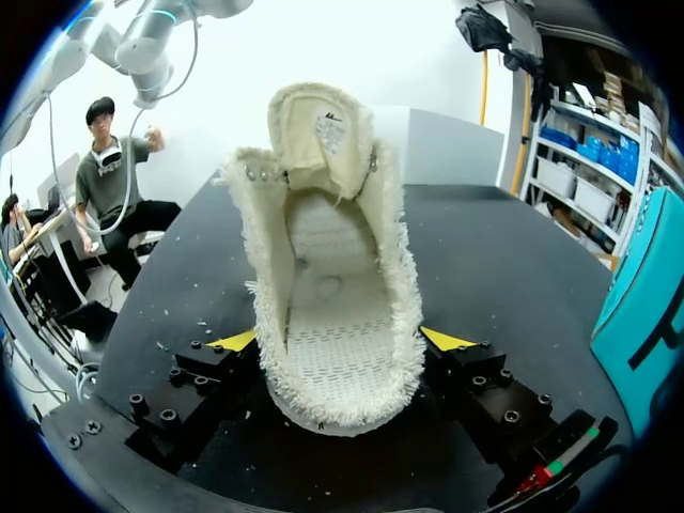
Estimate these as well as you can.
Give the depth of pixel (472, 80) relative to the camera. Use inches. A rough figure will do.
49
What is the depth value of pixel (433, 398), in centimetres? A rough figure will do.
9
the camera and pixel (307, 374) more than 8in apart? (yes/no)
No.
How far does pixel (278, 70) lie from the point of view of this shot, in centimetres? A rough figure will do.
103
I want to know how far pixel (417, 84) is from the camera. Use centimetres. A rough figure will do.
127
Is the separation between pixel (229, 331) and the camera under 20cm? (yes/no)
Yes.
